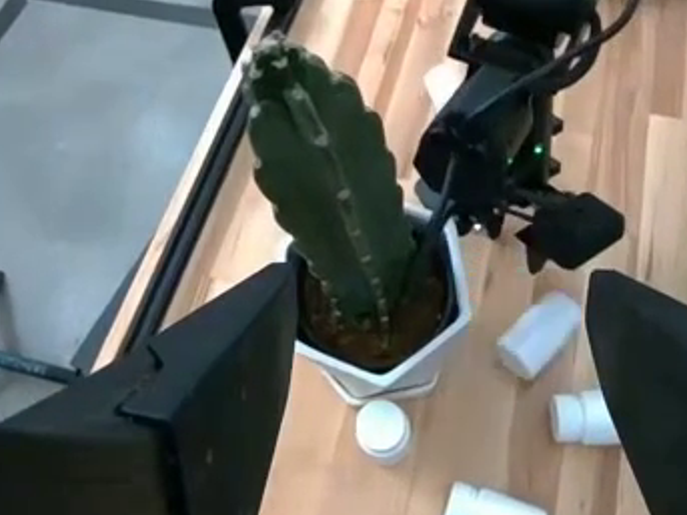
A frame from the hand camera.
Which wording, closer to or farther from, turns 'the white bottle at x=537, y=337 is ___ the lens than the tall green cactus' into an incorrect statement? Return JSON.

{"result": "closer to"}

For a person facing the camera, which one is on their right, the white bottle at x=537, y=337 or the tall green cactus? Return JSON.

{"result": "the tall green cactus"}

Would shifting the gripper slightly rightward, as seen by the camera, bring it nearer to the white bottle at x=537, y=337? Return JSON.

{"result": "yes"}

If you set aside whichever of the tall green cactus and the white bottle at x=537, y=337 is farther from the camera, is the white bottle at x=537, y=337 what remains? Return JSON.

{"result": "no"}

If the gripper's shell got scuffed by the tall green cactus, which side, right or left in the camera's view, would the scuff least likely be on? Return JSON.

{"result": "right"}

